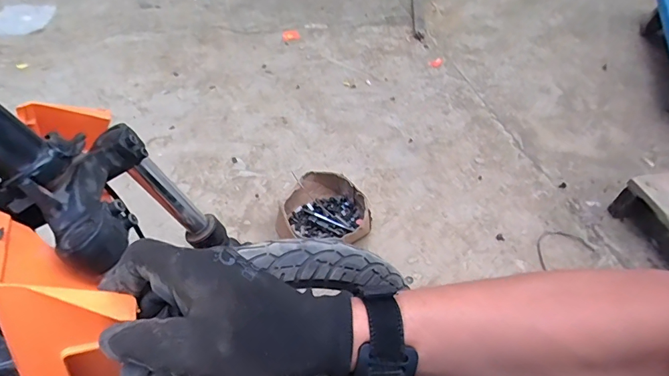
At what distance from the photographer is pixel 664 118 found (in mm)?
1338

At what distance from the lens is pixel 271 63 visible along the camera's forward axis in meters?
1.35

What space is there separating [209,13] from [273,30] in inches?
10.45

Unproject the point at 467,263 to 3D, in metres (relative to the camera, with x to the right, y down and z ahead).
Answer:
(0.299, 0.170, 0.895)

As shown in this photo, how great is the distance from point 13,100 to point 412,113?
1.21m

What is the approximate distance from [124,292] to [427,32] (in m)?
1.55

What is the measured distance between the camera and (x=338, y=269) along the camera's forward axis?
45.6cm

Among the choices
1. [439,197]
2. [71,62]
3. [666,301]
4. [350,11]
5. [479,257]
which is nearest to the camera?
[666,301]

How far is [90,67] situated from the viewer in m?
1.26

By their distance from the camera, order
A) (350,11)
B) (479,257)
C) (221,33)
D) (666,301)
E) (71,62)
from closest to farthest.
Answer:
(666,301)
(479,257)
(71,62)
(221,33)
(350,11)

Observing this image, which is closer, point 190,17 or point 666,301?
point 666,301

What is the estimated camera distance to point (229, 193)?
985 mm

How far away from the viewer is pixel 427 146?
113.5cm

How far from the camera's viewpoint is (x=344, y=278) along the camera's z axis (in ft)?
1.50

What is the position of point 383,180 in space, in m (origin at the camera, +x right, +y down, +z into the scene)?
(0.128, -0.020, 1.046)

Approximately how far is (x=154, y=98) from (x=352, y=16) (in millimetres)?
877

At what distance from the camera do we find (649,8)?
1.76 meters

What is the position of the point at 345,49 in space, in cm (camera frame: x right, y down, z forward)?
(4.0, -50.1, 143.4)

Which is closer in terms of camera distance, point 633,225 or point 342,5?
point 633,225

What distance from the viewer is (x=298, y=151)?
43.07 inches

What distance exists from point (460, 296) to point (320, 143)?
89.1cm

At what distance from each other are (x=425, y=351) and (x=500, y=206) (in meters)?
0.85
